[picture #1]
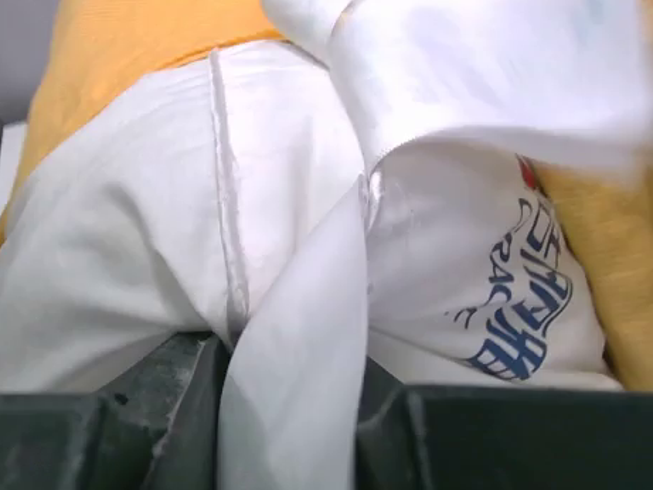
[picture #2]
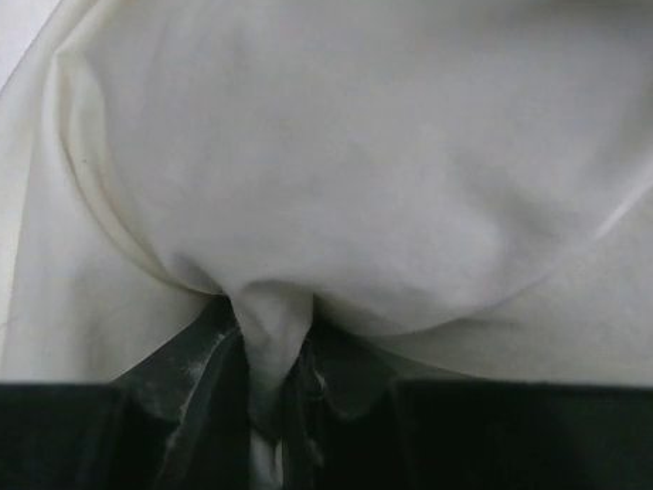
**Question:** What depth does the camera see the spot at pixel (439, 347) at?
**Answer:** ~12 centimetres.

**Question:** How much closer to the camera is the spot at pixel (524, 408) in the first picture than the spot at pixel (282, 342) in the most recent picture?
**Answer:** 7 centimetres.

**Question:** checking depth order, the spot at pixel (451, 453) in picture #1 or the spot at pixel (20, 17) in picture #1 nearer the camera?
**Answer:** The spot at pixel (451, 453) in picture #1.

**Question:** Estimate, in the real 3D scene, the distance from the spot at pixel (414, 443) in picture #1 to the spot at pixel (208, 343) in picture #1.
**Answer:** ~7 centimetres.

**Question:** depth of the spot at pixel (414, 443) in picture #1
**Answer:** ~3 centimetres.

